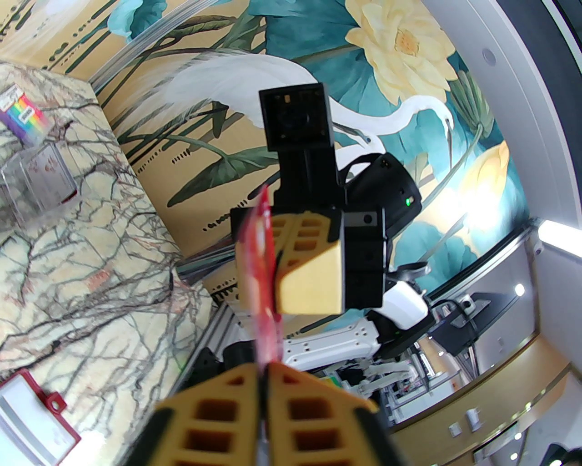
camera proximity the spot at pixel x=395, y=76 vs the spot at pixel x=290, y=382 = The spot at pixel x=290, y=382
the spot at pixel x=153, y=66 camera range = 701 millimetres
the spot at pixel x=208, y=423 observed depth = 56 millimetres
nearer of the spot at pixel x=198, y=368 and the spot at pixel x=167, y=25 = The spot at pixel x=198, y=368
